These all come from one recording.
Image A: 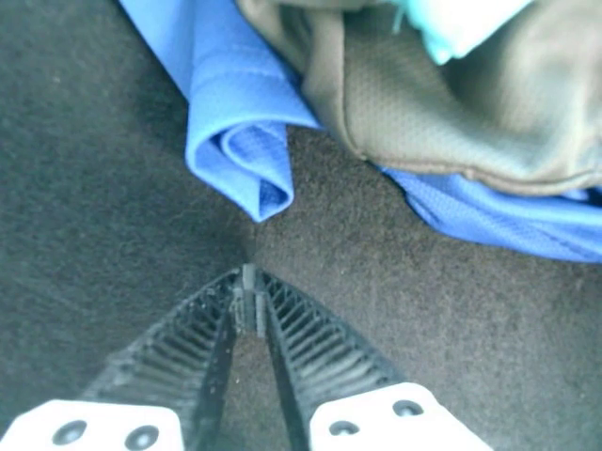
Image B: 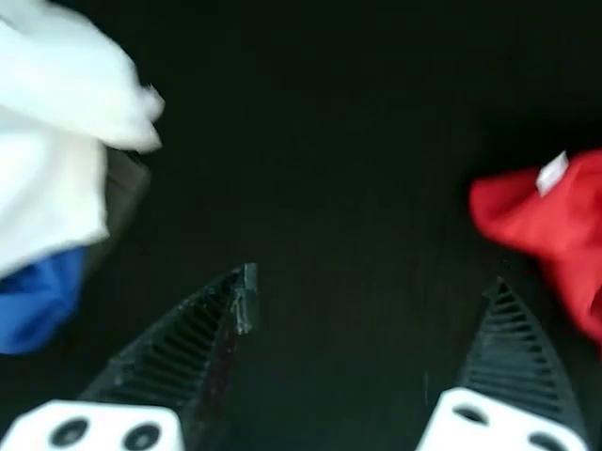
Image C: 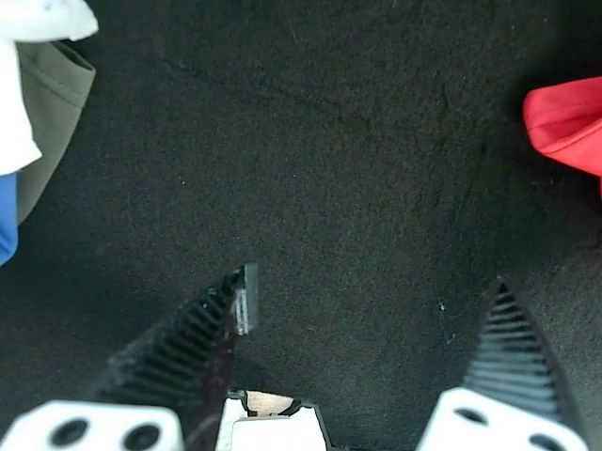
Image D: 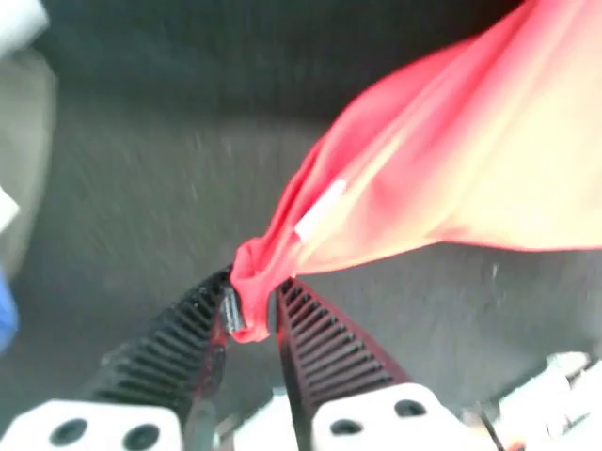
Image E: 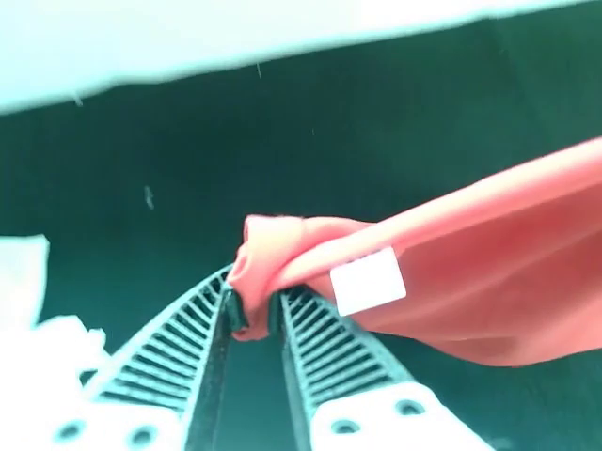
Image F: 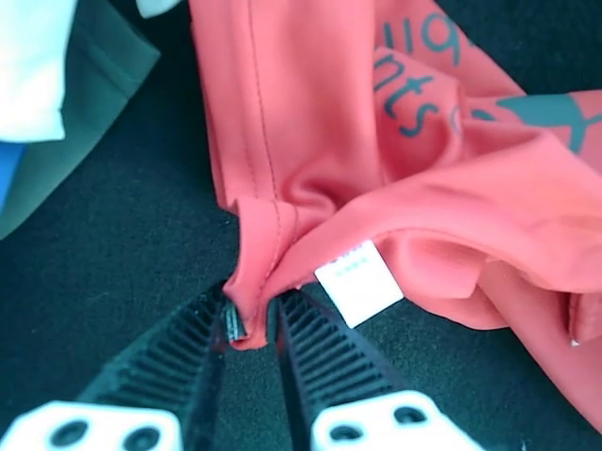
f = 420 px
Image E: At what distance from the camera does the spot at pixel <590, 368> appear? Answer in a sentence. That's 12.9 inches.
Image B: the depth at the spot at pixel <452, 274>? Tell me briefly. 10.8 inches from the camera.
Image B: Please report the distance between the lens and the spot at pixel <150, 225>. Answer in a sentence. I'd estimate 11.4 inches.
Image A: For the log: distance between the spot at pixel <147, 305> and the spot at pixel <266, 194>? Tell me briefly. Straight line: 2.3 inches.
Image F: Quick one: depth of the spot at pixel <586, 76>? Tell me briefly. About 7.7 inches from the camera.
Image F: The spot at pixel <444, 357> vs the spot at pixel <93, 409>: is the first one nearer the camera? no
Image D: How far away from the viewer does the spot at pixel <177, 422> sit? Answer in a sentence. I'd say 2.8 inches.
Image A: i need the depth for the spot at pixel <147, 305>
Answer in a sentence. It's about 6.0 inches away.
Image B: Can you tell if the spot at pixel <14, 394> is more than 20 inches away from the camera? no
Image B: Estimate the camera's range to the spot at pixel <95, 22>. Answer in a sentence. It's 11.6 inches away.
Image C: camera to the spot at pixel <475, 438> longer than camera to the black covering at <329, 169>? no
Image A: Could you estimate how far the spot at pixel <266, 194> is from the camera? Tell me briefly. 5.7 inches, roughly.
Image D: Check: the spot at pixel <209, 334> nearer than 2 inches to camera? no
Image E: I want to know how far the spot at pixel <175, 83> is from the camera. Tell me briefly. Estimated at 17.0 inches.
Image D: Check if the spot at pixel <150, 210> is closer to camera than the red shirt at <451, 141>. no
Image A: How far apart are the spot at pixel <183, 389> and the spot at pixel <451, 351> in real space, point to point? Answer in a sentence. I get 5.0 inches.
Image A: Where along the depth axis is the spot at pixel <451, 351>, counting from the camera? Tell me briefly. 7.0 inches from the camera.
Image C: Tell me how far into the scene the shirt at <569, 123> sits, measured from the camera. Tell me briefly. Around 8.3 inches.
